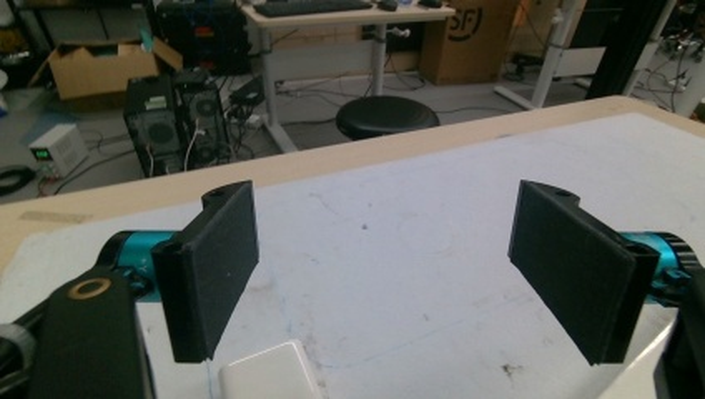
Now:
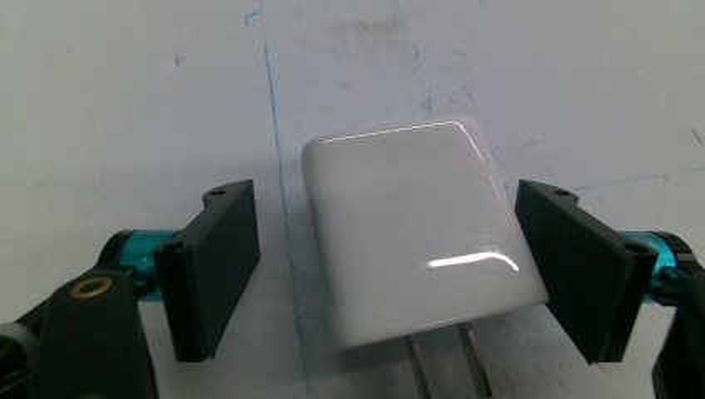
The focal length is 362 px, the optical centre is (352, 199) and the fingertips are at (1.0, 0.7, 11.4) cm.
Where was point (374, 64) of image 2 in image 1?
[260, 310]
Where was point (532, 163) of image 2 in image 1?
[344, 350]
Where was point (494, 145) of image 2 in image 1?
[324, 344]
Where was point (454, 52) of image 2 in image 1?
[303, 295]
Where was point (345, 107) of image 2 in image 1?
[244, 340]
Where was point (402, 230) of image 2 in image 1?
out of view
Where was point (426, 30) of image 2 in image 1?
[288, 285]
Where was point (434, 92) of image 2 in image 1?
[293, 320]
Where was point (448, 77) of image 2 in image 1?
[300, 310]
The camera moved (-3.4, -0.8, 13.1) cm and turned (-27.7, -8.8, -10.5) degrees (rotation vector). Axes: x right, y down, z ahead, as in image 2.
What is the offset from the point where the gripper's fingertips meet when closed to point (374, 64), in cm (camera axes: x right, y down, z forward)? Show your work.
Match in image 1: (260, 310)
Lens distortion: small
Corrected for the turn = (260, 310) rotated by (27.7, 8.8, 10.5) degrees = (317, 118)
Disparity in x = 317 − 374 = -57 px
Pixels from centre = 317 − 352 = -35 px
Depth = (focal length × move right − pixels from centre × move ahead) / disparity = (362 × (-3.4) − (-35) × 13.1) / (-57) = (-1230.8 − (-458.5)) / (-57) = -772.3 / (-57) = 13.5 cm
Right of the camera = (x − centre x) × depth / focal length = (374 − 352) × 13.5 / 362 = 0.8 cm
Down from the camera = (y − centre y) × depth / focal length = (64 − 199) × 13.5 / 362 = -5.0 cm
Offset = (right, down, depth) − fingertips = (0.8, -5.0, 13.5) − (1.0, 0.7, 11.4) = (-0.2, -5.7, 2.1) cm
Between the fingers? no
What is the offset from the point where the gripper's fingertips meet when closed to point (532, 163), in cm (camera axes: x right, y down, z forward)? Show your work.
Match in image 1: (344, 350)
Lens distortion: small
Corrected for the turn = (344, 350) rotated by (27.7, 8.8, 10.5) degrees = (389, 169)
Disparity in x = 389 − 532 = -143 px
Pixels from centre = 389 − 352 = 37 px
Depth = (focal length × move right − pixels from centre × move ahead) / disparity = (362 × (-3.4) − 37 × 13.1) / (-143) = (-1230.8 − 484.7) / (-143) = -1715.5 / (-143) = 12.0 cm
Right of the camera = (x − centre x) × depth / focal length = (532 − 352) × 12.0 / 362 = 6.0 cm
Down from the camera = (y − centre y) × depth / focal length = (163 − 199) × 12.0 / 362 = -1.2 cm
Offset = (right, down, depth) − fingertips = (6.0, -1.2, 12.0) − (1.0, 0.7, 11.4) = (5.0, -1.9, 0.6) cm
Between the fingers? no
